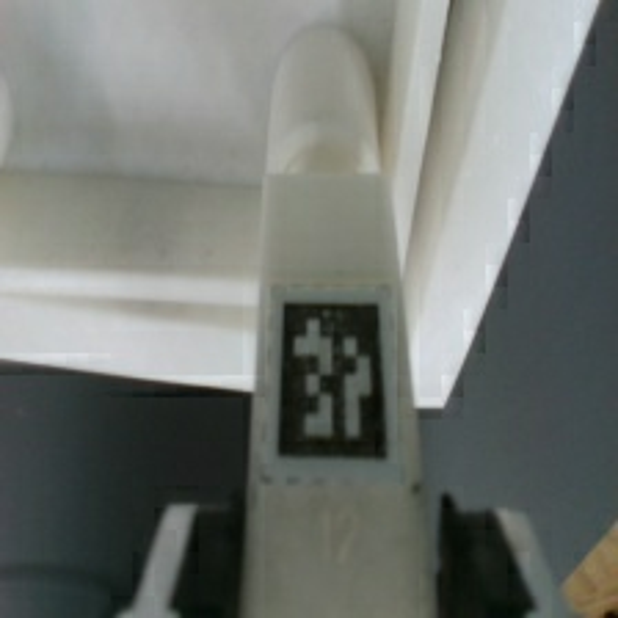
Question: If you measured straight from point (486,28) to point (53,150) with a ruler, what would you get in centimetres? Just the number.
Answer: 13.9

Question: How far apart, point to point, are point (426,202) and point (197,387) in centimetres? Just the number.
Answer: 13.0

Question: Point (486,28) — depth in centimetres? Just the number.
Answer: 10.2

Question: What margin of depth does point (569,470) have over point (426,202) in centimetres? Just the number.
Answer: 11.6

